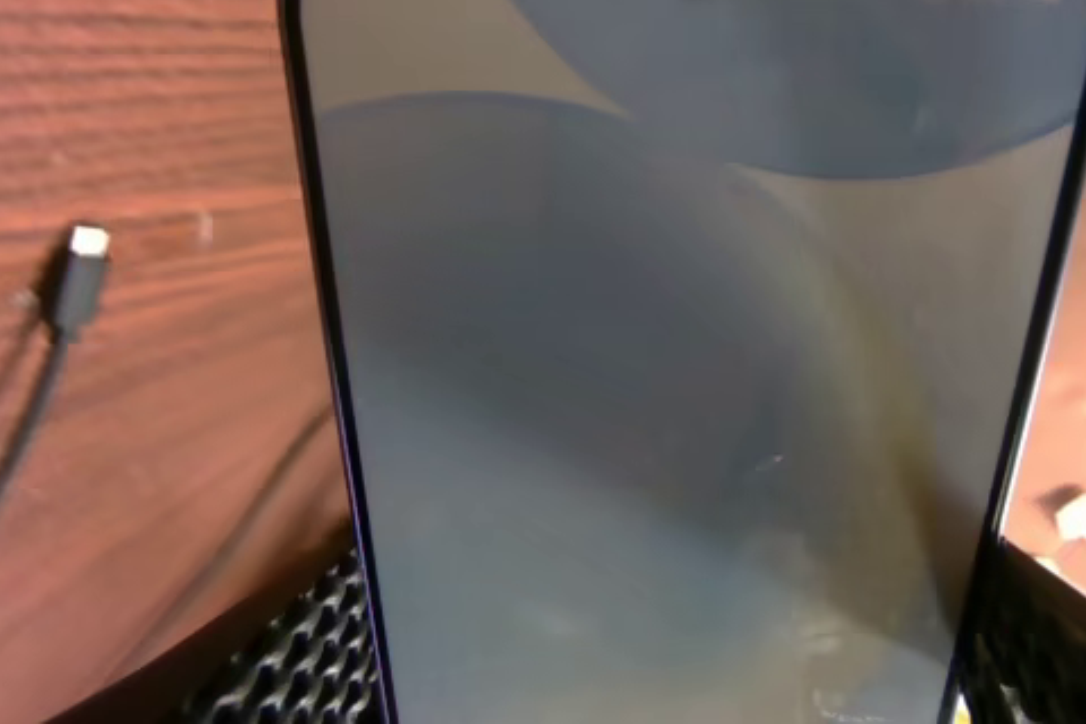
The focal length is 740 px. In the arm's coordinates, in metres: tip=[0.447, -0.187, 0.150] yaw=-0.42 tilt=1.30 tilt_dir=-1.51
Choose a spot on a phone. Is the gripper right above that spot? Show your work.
Phone: pixel (700, 136)
Going straight down, the gripper lands at: (641, 578)
Error right in the image ≈ 0.046 m
Error up in the image ≈ 0.027 m
Image right, in the arm's axes = (cos(yaw), sin(yaw)) = (cos(-0.42), sin(-0.42)) = (0.913, -0.408)
Image up, in the arm's axes = (-sin(yaw), cos(yaw)) = (0.408, 0.913)
Move = error right × image right + error up × image up = 0.046 × (0.913, -0.408) + 0.027 × (0.408, 0.913) = (0.053, 0.006) m
New position = tip + move = (0.447, -0.187) + (0.053, 0.006) = (0.500, -0.181) m
Length of the move = √(0.053² + 0.006²) = 0.053 m
Lined up (within 0.02 m)? 0.053 ≥ 0.02, so no
